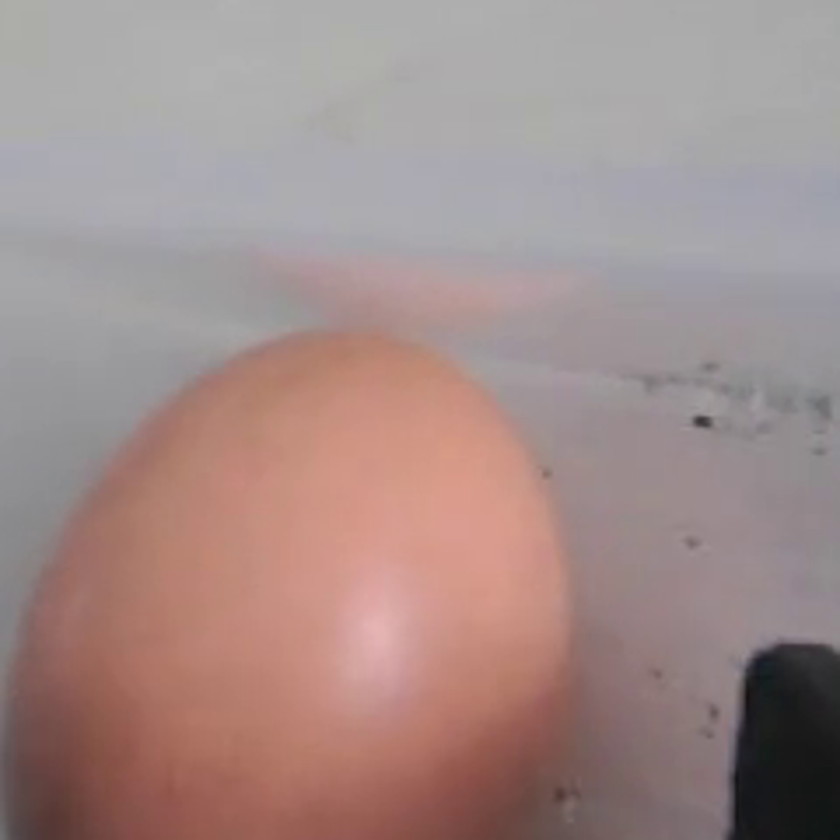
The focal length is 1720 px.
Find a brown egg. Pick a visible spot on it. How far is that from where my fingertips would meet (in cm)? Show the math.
Where the fingertips would meet: pixel (346, 794), depth: about 12.0 cm
Brown egg: pixel (295, 673), depth: about 11.3 cm
Forward = object depth - fingertip depth = 11.3 - 12.0 = -0.7 cm
Right of the fingertips: about -0.3 cm
Down from the fingertips: about -1.0 cm
Total distance = sqrt(forward^2 + right^2 + down^2) = sqrt((-0.7)^2 + (-0.3)^2 + (-1.0)^2) = 1.3 cm
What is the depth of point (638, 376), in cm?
15.3
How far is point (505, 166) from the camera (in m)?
0.164
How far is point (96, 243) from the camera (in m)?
0.190
